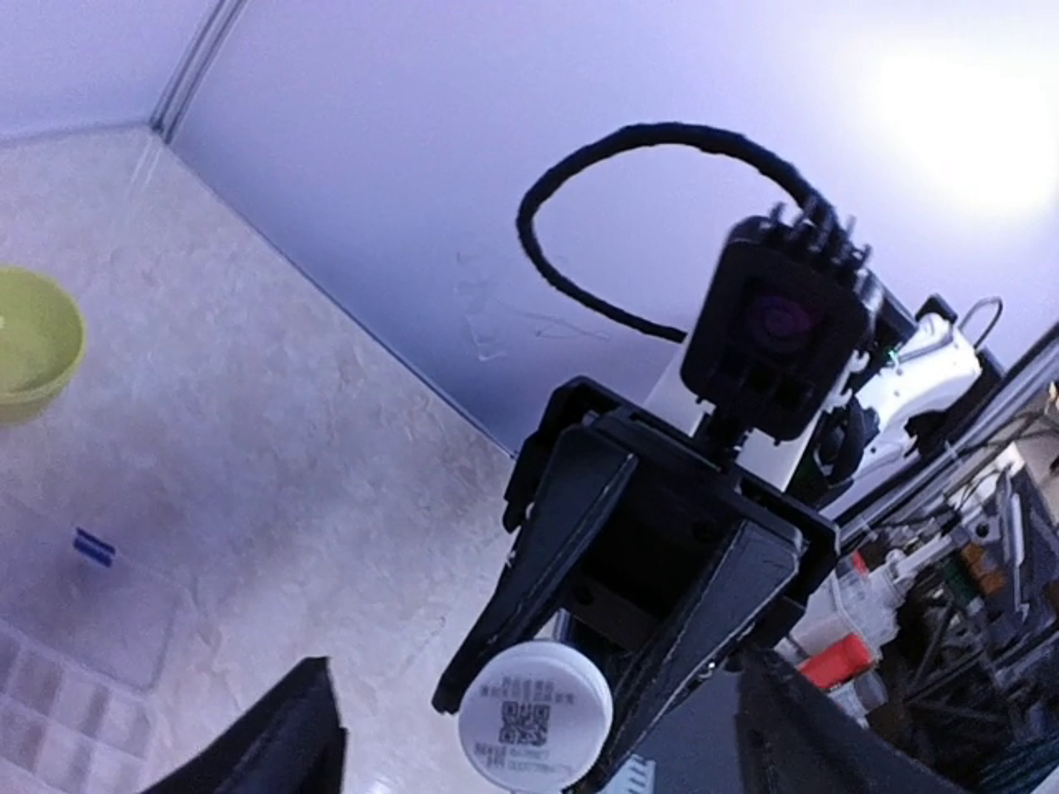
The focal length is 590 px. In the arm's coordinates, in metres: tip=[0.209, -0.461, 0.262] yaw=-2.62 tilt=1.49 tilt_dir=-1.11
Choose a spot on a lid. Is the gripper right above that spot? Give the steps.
Lid: at (538, 707)
Spot straight below the gripper: (538, 686)
Gap right in the picture ≈ -0.002 m
Gap up in the picture ≈ -0.005 m
Picture right, in the arm's axes = (cos(yaw), sin(yaw)) = (cos(-2.62), sin(-2.62)) = (-0.867, -0.498)
Picture up, in the arm's axes = (-sin(yaw), cos(yaw)) = (0.498, -0.867)
Move = gap right * picture right + gap up * picture up = -0.002 * (-0.867, -0.498) + (-0.005) * (0.498, -0.867) = (-0.001, 0.005) m
New position = tip + move = (0.209, -0.461) + (-0.001, 0.005) = (0.208, -0.456) m
Length of the move = sqrt((-0.001)^2 + 0.005^2) = 0.005 m
Lined up (within 0.02 m)? 0.005 < 0.02, so yes
